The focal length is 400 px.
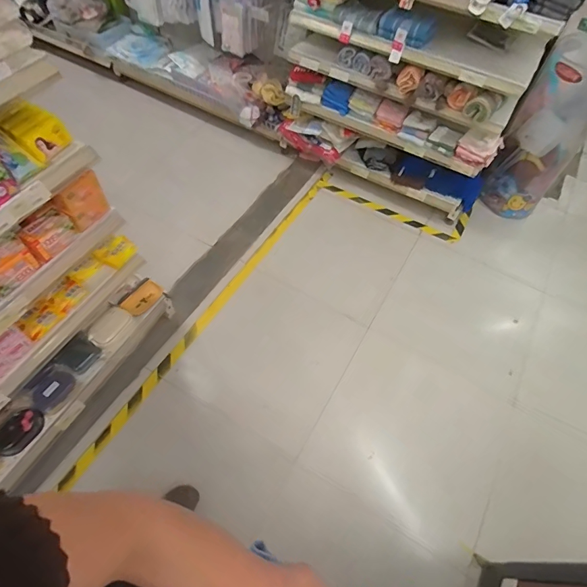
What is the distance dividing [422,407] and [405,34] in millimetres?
1331

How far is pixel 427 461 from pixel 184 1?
7.106 ft

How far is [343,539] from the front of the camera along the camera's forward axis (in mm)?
1193

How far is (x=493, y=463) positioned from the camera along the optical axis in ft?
4.36

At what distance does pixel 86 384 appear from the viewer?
1.21 meters

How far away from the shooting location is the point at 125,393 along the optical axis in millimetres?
1363

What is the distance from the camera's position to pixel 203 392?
1.50m

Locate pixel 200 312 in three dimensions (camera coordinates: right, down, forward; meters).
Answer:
(-0.368, 0.074, 1.576)

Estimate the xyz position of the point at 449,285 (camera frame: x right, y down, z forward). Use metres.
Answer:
(0.670, -0.036, 1.710)

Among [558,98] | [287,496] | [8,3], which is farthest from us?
[558,98]

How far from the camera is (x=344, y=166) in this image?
6.301ft

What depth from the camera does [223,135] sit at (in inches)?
85.86

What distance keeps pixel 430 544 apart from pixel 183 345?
40.41 inches

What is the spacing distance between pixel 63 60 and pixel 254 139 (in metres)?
1.10

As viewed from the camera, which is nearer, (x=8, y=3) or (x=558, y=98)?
(x=8, y=3)

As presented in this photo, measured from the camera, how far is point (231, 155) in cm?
220.8

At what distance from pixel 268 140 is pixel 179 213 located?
64.4cm

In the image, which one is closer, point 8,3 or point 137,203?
point 8,3

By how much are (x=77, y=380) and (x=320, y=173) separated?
141.3 centimetres

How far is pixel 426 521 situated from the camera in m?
1.23

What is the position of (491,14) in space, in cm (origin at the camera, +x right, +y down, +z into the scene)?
(60.7, -85.5, 121.7)

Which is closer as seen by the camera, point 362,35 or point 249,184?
point 362,35

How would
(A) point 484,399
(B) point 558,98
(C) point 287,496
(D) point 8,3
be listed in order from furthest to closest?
(B) point 558,98 > (A) point 484,399 > (C) point 287,496 > (D) point 8,3
